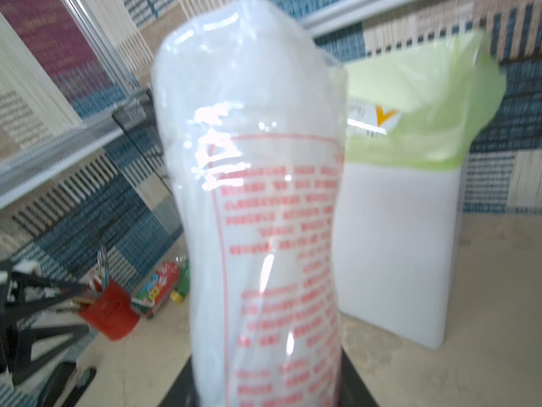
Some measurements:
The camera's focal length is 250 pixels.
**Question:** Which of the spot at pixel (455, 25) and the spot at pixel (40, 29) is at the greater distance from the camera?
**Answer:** spot at pixel (40, 29)

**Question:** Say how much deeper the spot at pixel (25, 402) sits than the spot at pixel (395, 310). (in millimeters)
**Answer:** 230

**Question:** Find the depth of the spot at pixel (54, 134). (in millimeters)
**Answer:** 585

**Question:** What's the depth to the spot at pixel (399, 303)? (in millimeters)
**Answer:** 315

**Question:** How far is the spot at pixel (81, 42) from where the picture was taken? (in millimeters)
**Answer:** 622

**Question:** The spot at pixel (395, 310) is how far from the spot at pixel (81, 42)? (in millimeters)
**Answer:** 880

